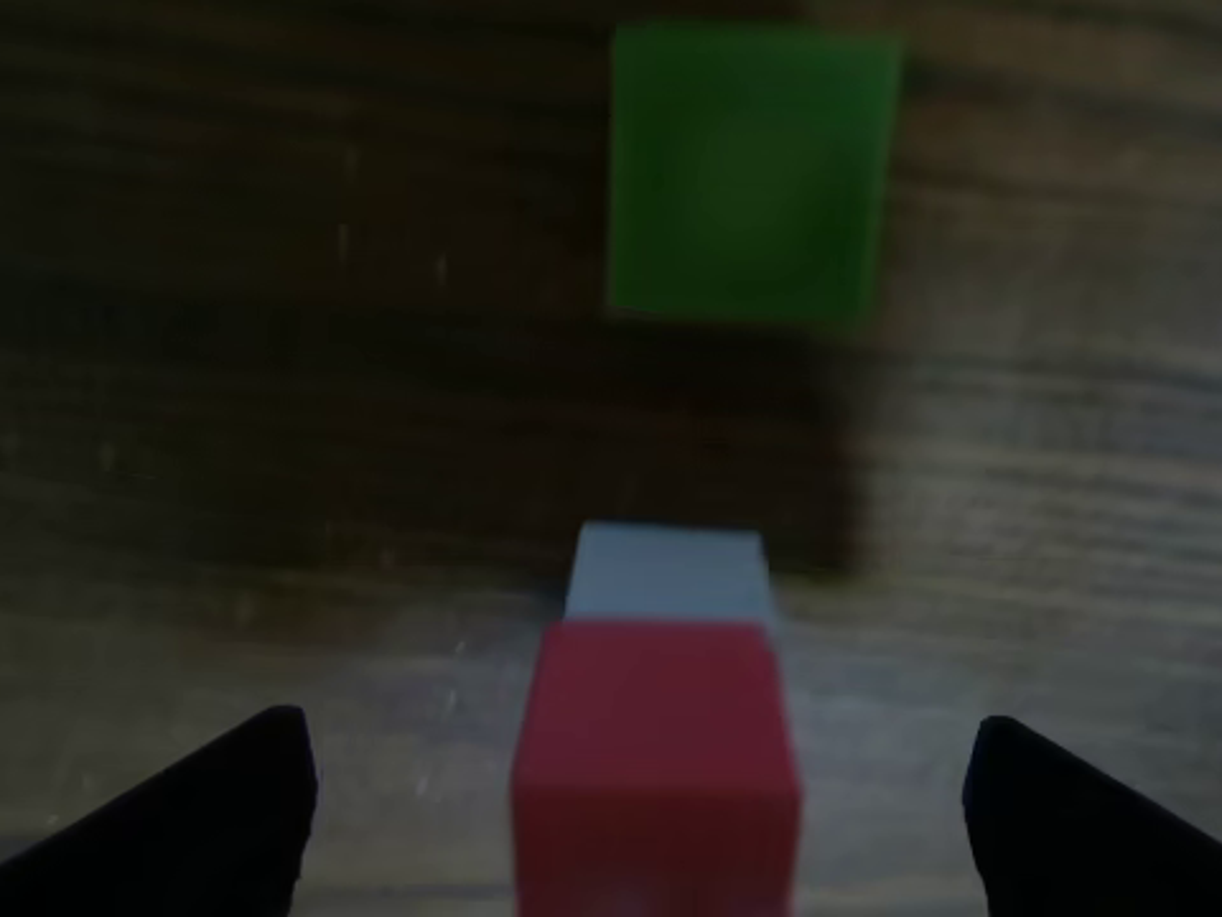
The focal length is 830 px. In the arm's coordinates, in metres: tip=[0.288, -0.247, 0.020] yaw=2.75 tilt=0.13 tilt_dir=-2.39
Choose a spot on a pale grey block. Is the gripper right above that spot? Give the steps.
Pale grey block: at (655, 571)
Going straight down, the gripper lands at: (632, 627)
Offset right in the image ≈ 0.003 m
Offset up in the image ≈ 0.015 m
Image right, in the arm's axes = (cos(yaw), sin(yaw)) = (cos(2.75), sin(2.75)) = (-0.924, 0.382)
Image up, in the arm's axes = (-sin(yaw), cos(yaw)) = (-0.382, -0.924)
Move = offset right × image right + offset up × image up = 0.003 × (-0.924, 0.382) + 0.015 × (-0.382, -0.924) = (-0.009, -0.013) m
New position = tip + move = (0.288, -0.247) + (-0.009, -0.013) = (0.279, -0.260) m
Distance to move = √((-0.009)² + (-0.013)²) = 0.016 m
Lined up (within 0.02 m)? 0.016 < 0.02, so yes
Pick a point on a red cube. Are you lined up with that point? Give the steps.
Red cube: at (655, 780)
Going straight down, the gripper lands at: (632, 627)
Offset right in the image ≈ 0.003 m
Offset up in the image ≈ 0.016 m (measured parallel to the ground, though from here the point appears below the landing spot)
Image right, in the arm's axes = (cos(yaw), sin(yaw)) = (cos(2.75), sin(2.75)) = (-0.924, 0.382)
Image up, in the arm's axes = (-sin(yaw), cos(yaw)) = (-0.382, -0.924)
Move = offset right × image right + offset up × image up = 0.003 × (-0.924, 0.382) + 0.016 × (-0.382, -0.924) = (-0.009, -0.014) m
New position = tip + move = (0.288, -0.247) + (-0.009, -0.014) = (0.279, -0.261) m
Distance to move = √((-0.009)² + (-0.014)²) = 0.017 m
Lined up (within 0.02 m)? 0.017 < 0.02, so yes
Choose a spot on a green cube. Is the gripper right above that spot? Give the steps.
Green cube: at (752, 103)
Going straight down, the gripper lands at: (632, 627)
Offset right in the image ≈ 0.012 m
Offset up in the image ≈ 0.071 m
Image right, in the arm's axes = (cos(yaw), sin(yaw)) = (cos(2.75), sin(2.75)) = (-0.924, 0.382)
Image up, in the arm's axes = (-sin(yaw), cos(yaw)) = (-0.382, -0.924)
Move = offset right × image right + offset up × image up = 0.012 × (-0.924, 0.382) + 0.071 × (-0.382, -0.924) = (-0.038, -0.061) m
New position = tip + move = (0.288, -0.247) + (-0.038, -0.061) = (0.250, -0.308) m
Distance to move = √((-0.038)² + (-0.061)²) = 0.072 m
Lined up (within 0.02 m)? 0.072 ≥ 0.02, so no
